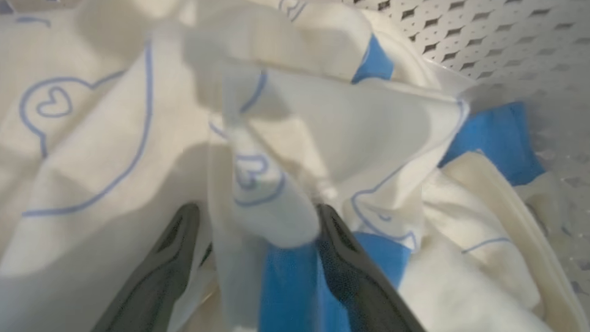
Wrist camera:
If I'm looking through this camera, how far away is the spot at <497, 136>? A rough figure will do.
~0.18 m.
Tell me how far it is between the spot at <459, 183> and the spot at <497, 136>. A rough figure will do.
~0.05 m.
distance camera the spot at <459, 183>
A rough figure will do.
~0.15 m.
